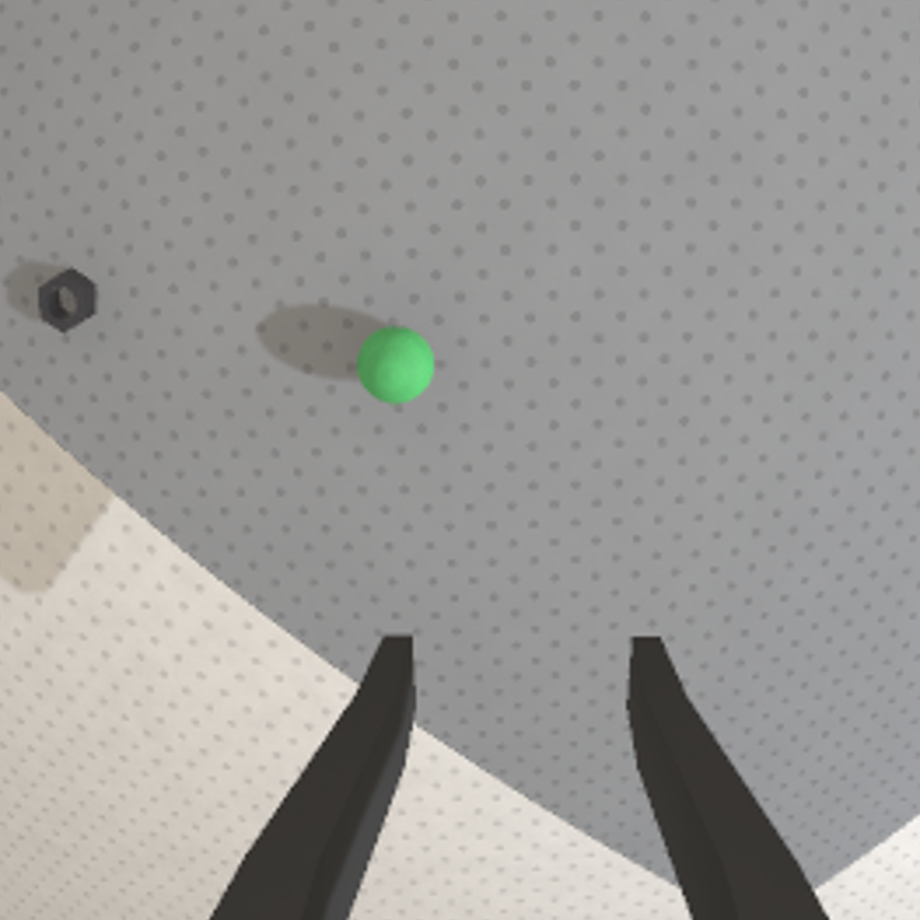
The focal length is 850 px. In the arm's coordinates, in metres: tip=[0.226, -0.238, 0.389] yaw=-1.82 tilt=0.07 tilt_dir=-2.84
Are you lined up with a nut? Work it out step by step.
Nut: at (57, 309)
Going straight down, the gripper lands at: (504, 314)
Offset right in the picture ≈ -0.272 m
Offset up in the picture ≈ 0.010 m
Picture right, in the arm's axes = (cos(yaw), sin(yaw)) = (cos(-1.82), sin(-1.82)) = (-0.247, -0.969)
Picture up, in the arm's axes = (-sin(yaw), cos(yaw)) = (0.969, -0.247)
Move = offset right × picture right + offset up × picture up = -0.272 × (-0.247, -0.969) + 0.010 × (0.969, -0.247) = (0.077, 0.261) m
New position = tip + move = (0.226, -0.238) + (0.077, 0.261) = (0.303, 0.023) m
Distance to move = √(0.077² + 0.261²) = 0.272 m
Lined up (within 0.02 m)? 0.272 ≥ 0.02, so no
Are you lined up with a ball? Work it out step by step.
Ball: at (397, 365)
Going straight down, the gripper lands at: (504, 314)
Offset right in the picture ≈ -0.056 m
Offset up in the picture ≈ -0.017 m
Picture right, in the arm's axes = (cos(yaw), sin(yaw)) = (cos(-1.82), sin(-1.82)) = (-0.247, -0.969)
Picture up, in the arm's axes = (-sin(yaw), cos(yaw)) = (0.969, -0.247)
Move = offset right × picture right + offset up × picture up = -0.056 × (-0.247, -0.969) + (-0.017) × (0.969, -0.247) = (-0.003, 0.058) m
New position = tip + move = (0.226, -0.238) + (-0.003, 0.058) = (0.223, -0.180) m
Distance to move = √((-0.003)² + 0.058²) = 0.058 m
Lined up (within 0.02 m)? 0.058 ≥ 0.02, so no
